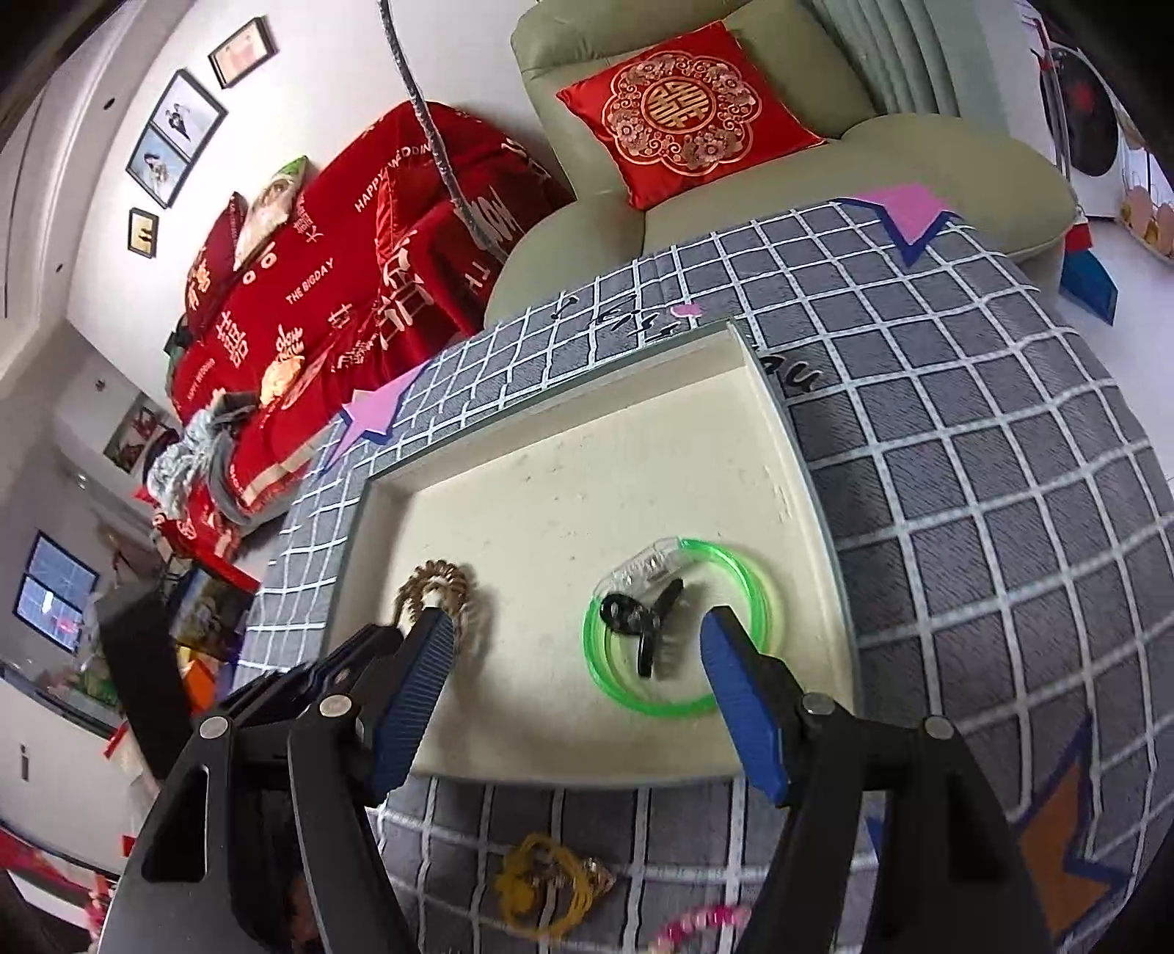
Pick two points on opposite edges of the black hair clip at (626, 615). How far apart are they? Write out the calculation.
True span ≈ 2.7 cm
Edges: (600, 605), (661, 628)
Span in pixels = sqrt((661 - 600)^2 + (628 - 605)^2) = 65 px
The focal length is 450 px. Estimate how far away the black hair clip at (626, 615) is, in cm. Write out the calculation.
Depth = focal length * true span / span in pixels = 450 * 2.7 / 65 = 18.7 cm
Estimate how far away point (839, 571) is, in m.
0.132
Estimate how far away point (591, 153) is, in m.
0.767
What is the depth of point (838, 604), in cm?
12.8
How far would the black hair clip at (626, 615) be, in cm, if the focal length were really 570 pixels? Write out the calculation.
Depth = focal length * true span / span in pixels = 570 * 2.7 / 65 = 23.7 cm
